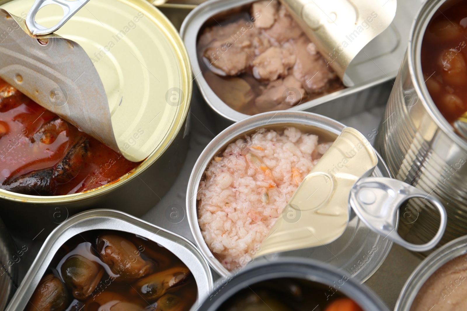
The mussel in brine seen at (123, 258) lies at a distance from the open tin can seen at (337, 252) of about 9.2 centimetres.
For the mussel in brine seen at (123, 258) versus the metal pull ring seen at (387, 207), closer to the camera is the metal pull ring.
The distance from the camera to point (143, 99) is 27.2 centimetres.
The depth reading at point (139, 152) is 26.3 centimetres.
